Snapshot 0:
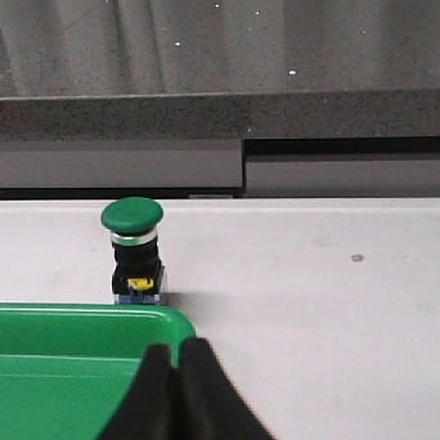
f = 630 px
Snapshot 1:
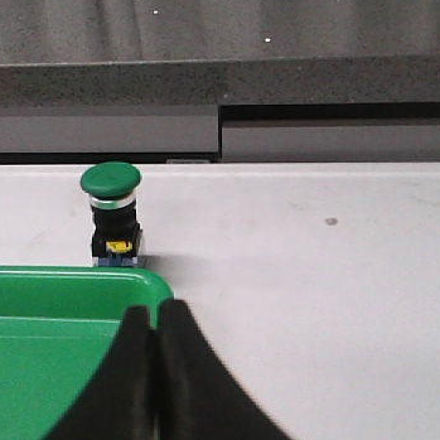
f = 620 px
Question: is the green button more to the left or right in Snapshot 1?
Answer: left

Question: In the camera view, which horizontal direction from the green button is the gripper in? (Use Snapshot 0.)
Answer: right

